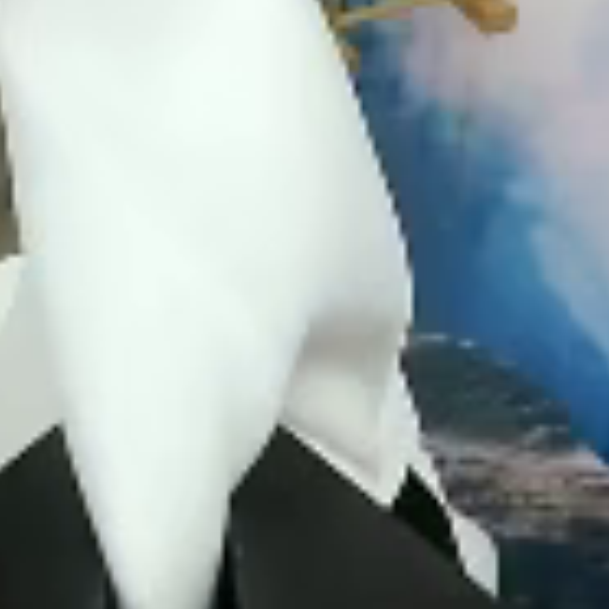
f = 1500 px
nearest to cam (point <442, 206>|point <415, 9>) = point <442, 206>
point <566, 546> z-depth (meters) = 0.657
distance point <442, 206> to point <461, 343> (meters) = 0.099
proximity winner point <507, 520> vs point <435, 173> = point <507, 520>
